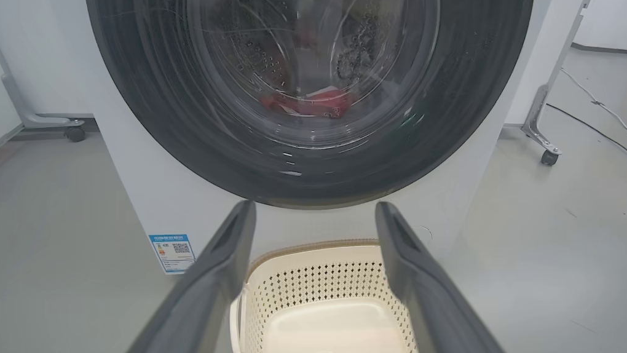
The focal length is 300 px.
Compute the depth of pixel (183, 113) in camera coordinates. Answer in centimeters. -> ~38.2 cm
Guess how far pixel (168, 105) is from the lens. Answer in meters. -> ~0.371 m
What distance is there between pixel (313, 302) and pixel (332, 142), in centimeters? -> ~29.0 cm
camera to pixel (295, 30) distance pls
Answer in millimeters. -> ~399 mm
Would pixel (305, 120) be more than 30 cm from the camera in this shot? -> yes
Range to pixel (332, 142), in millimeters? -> ~441 mm
